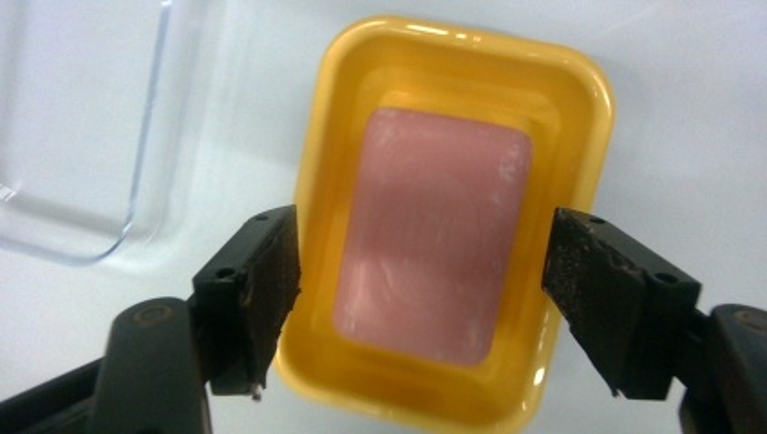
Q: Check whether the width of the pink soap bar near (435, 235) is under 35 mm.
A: No.
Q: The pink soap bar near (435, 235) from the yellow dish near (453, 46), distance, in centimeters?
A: 5.8 cm.
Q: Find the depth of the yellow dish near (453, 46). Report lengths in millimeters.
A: 120 mm.
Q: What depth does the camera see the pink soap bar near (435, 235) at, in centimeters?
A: 11.9 cm.
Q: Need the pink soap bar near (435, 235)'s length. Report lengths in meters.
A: 0.074 m.
